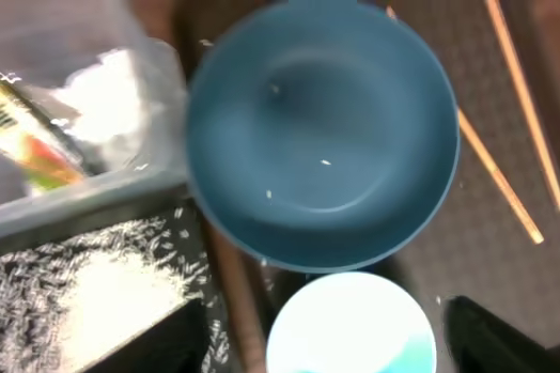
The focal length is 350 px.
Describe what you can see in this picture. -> Seen from above, a dark blue bowl sits near a bright white round object, with two thin wooden sticks to the right, a translucent container to the left and a black-and-white speckled surface at the lower left.
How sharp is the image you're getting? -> Somewhat blurry
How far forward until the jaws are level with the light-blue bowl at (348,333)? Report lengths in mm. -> Approximately 131 millimeters
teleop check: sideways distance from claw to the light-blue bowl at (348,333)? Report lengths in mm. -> 20 millimeters to the right
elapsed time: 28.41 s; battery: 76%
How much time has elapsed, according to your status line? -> 28.41 s
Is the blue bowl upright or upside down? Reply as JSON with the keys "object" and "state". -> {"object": "blue bowl", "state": "upright"}
